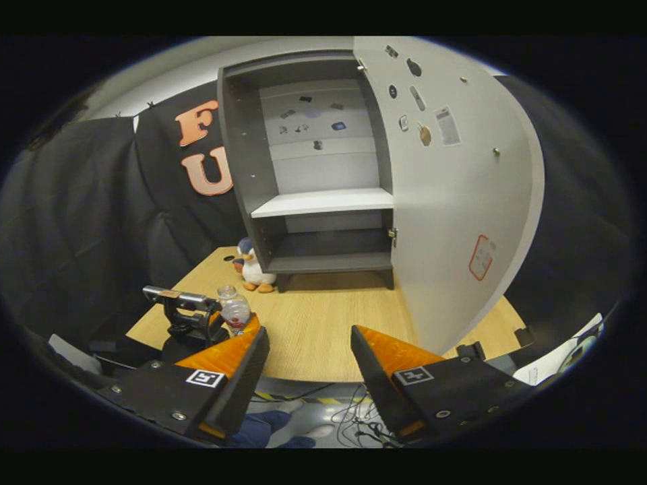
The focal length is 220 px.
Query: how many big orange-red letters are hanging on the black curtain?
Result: There are two letters.
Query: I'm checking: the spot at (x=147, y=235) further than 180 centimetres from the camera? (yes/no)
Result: no
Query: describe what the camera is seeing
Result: A fisheye view from a gripper with two orange-lined fingers, facing a wooden table with an open grey cabinet, a plush toy and a clear jar, with black curtains around it.
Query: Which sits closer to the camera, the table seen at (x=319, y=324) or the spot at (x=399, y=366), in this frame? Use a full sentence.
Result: From the camera's viewpoint, the closer of the table seen at (x=319, y=324) and the spot at (x=399, y=366) is the spot at (x=399, y=366).
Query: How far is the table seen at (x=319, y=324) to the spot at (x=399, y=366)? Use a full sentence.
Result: Measured in 3D, the distance from the table seen at (x=319, y=324) to the spot at (x=399, y=366) is 53.7 centimetres.
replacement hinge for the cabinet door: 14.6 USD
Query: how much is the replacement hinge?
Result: 14.6 USD
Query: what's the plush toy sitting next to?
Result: It's next to the open cabinet, on its left side.
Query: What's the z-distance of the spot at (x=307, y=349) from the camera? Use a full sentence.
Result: The distance from the camera to the spot at (x=307, y=349) is 49.3 centimetres.
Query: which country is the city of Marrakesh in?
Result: Marrakesh is in Morocco.
